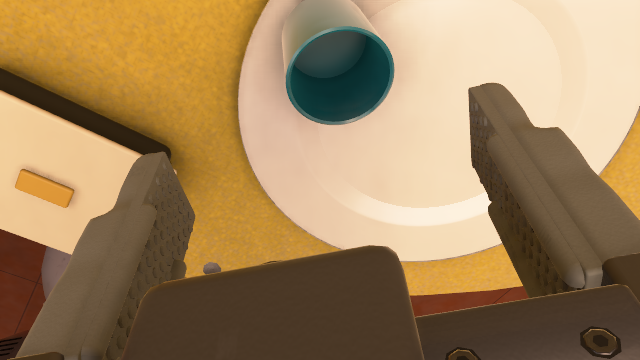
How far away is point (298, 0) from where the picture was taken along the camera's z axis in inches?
11.51

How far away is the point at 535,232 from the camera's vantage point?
0.099 metres

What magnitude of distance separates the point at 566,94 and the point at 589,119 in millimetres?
27

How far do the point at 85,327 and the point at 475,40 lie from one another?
0.289 m

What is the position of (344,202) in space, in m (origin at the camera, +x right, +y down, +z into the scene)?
(0.019, 0.018, 0.384)

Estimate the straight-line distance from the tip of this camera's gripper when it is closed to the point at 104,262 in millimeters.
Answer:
72

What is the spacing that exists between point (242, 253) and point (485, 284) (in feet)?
0.750

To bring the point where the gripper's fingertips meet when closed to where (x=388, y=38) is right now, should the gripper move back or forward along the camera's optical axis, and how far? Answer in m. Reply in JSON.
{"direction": "forward", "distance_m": 0.156}

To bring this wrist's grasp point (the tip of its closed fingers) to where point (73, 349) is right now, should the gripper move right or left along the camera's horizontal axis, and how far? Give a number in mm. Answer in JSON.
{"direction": "left", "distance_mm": 49}

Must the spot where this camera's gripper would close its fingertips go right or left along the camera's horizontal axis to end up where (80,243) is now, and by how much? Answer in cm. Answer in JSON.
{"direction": "left", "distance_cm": 6.1}

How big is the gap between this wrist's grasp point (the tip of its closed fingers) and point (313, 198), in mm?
223

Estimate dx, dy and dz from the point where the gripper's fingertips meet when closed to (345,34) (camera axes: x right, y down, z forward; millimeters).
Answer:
(15, -81, 141)

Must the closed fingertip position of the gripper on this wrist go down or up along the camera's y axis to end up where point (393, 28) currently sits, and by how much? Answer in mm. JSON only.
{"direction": "up", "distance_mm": 89}

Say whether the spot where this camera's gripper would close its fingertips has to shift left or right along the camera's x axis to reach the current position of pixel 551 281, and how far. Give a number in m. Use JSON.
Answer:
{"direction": "right", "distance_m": 0.048}

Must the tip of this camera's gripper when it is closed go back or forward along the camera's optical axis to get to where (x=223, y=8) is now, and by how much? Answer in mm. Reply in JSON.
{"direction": "forward", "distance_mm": 147}

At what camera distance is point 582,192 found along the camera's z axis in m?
0.099

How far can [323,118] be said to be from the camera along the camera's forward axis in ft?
0.929

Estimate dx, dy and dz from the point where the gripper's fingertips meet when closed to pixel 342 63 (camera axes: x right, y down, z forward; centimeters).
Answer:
(1.4, -6.6, 15.3)

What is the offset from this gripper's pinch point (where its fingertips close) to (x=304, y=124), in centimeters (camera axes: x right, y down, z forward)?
(-1.1, -3.1, 18.6)

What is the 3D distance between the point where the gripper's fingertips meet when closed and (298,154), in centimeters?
19.9
